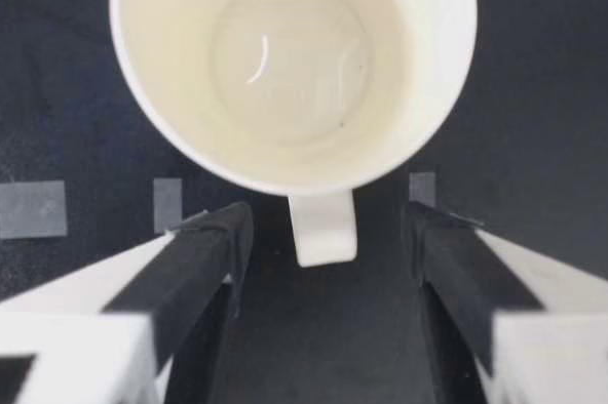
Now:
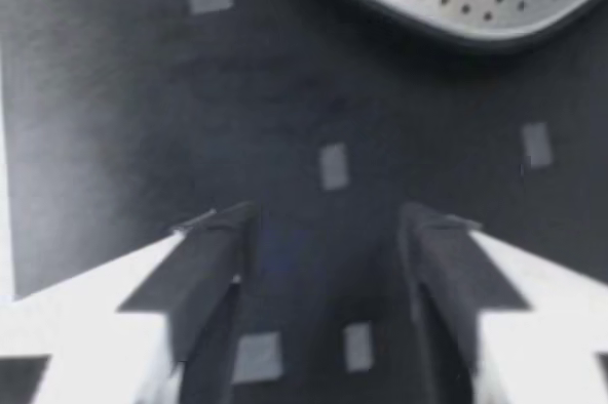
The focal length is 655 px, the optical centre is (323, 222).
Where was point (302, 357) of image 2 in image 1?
[95, 217]
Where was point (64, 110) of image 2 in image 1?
out of view
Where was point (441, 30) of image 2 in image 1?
out of view
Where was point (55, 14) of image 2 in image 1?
out of view
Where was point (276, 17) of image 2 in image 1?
out of view
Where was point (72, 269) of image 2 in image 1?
out of view
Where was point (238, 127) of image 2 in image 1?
out of view
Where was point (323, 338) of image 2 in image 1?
[123, 196]
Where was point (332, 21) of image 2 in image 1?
out of view
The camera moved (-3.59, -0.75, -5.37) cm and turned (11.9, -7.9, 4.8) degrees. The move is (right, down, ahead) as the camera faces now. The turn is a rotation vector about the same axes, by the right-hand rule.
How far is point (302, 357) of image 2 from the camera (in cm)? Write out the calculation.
In image 1: (95, 217)
Lens distortion: small
Corrected for the turn = (95, 217) rotated by (-11.9, 7.9, -4.8) degrees = (194, 368)
Disparity in x = 194 - 302 = -108 px
Pixels from centre = 194 - 323 = -129 px
Depth = (focal length · move right - pixels from centre · move ahead) / disparity = (655 · (-3.59) - (-129) · (-5.37)) / (-108) = (-2351.45 - 692.73) / (-108) = -3044.18 / (-108) = 28.2 cm
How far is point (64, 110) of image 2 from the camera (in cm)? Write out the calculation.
In image 1: out of view, so can't triangulate
Estimated depth ≈ 29.7 cm
